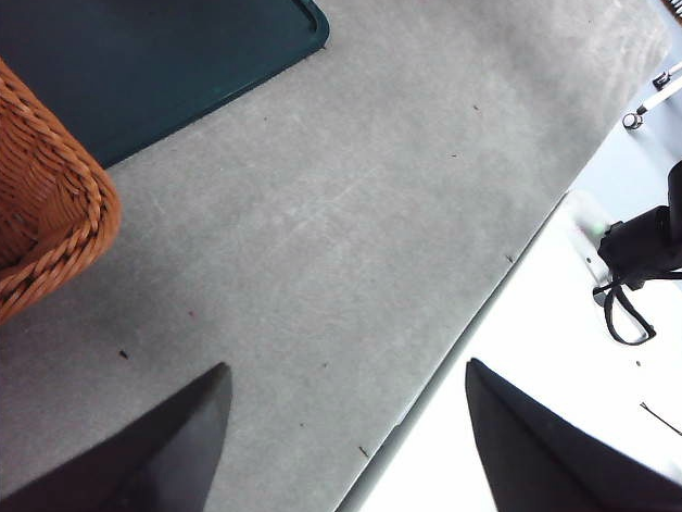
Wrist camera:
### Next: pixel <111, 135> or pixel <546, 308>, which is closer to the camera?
Pixel <111, 135>, I think.

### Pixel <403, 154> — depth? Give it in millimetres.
Roughly 430 mm.

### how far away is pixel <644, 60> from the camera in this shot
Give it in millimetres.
Approximately 702 mm.

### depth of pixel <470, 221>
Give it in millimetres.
Estimated at 436 mm.

